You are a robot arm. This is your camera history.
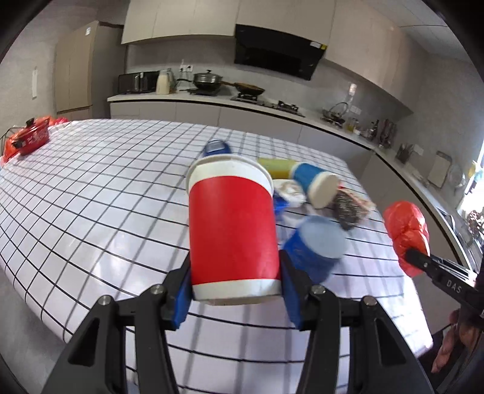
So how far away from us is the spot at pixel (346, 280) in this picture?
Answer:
8 inches
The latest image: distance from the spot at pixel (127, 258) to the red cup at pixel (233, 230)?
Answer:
7 inches
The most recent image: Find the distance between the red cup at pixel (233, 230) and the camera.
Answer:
3 inches
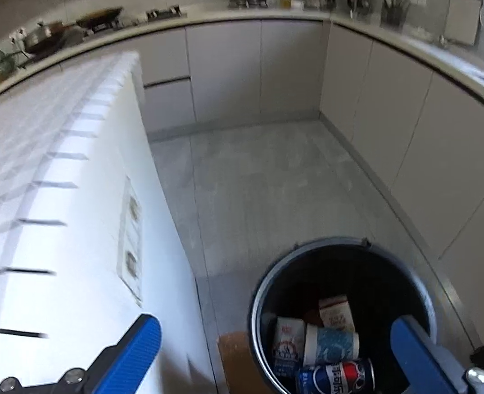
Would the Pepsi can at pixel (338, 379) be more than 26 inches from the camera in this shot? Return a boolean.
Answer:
false
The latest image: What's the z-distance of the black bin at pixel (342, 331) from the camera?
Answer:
14 inches
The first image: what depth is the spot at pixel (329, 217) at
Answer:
12 inches
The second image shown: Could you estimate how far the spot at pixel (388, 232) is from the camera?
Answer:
46 inches
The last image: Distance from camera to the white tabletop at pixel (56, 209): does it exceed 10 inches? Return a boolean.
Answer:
false
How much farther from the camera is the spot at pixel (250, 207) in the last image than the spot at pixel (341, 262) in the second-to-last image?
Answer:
43 inches
